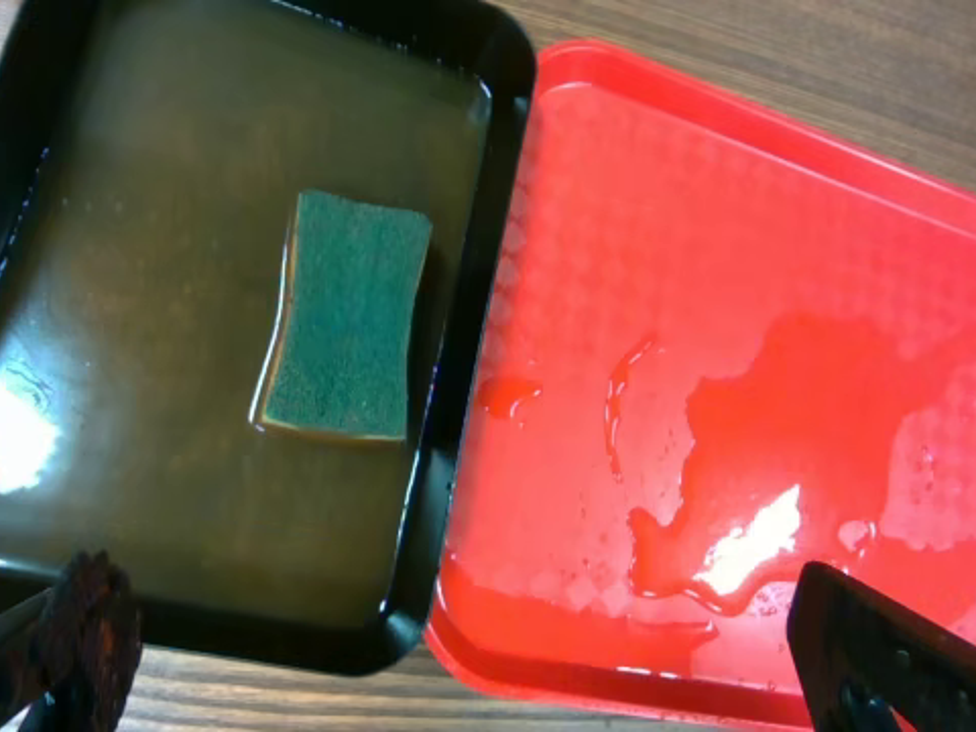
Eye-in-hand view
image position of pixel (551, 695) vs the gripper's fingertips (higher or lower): lower
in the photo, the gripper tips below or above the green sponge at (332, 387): below
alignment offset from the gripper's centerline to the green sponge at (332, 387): left: 4.9 cm, down: 4.2 cm
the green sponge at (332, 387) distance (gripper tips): 15.9 cm
